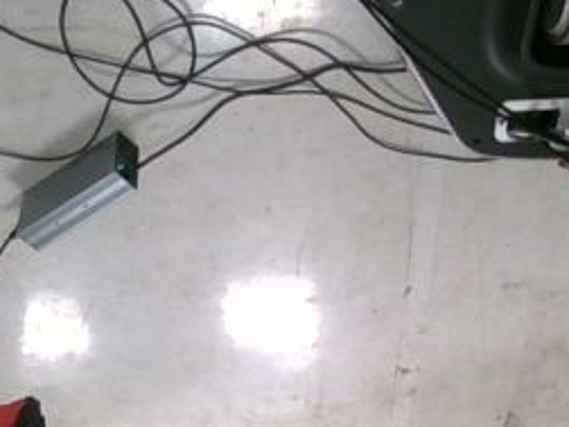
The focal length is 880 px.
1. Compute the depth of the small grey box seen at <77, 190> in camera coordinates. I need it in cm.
132.3 cm, roughly.
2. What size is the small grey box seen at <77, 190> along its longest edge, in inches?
That's around 9.1 in.
